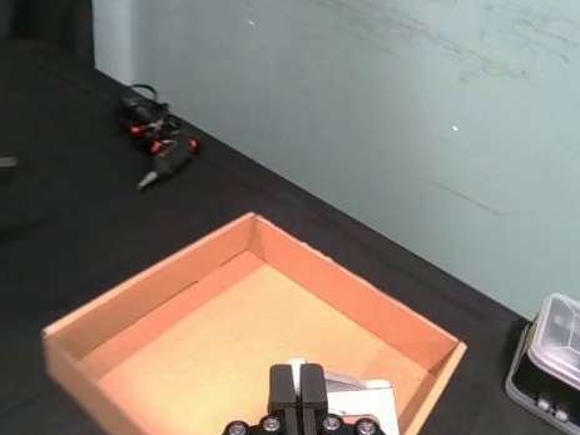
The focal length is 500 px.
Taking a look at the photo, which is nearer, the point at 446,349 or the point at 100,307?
the point at 100,307

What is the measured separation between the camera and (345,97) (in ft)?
2.637

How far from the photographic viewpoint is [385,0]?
27.84 inches

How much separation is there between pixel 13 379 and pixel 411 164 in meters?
0.627

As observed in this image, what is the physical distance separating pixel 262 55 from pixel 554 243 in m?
0.553

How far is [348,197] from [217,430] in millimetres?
611

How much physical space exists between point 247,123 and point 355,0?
0.319 metres

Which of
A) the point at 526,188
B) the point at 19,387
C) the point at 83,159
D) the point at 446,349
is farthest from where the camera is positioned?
the point at 526,188

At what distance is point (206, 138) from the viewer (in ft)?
1.985

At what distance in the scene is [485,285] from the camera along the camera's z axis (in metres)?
0.778

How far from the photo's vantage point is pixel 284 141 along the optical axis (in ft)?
2.997

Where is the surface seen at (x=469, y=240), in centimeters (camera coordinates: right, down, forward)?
(27.1, 3.4, 76.7)

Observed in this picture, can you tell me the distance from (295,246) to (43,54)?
548mm

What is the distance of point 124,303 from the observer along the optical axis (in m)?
0.333

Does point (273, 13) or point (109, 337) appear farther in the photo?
point (273, 13)

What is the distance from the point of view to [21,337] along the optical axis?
1.055 feet

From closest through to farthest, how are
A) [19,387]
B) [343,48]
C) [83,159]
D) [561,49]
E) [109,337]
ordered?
[19,387] < [109,337] < [83,159] < [561,49] < [343,48]

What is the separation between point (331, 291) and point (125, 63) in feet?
2.995

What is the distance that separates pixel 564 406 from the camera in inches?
14.30

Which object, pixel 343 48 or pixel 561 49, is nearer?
pixel 561 49

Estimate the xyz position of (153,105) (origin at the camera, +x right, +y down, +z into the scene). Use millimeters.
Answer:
(-157, -128, 554)

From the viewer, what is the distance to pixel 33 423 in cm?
27.9

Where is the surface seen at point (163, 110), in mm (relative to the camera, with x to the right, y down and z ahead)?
(-145, -122, 552)
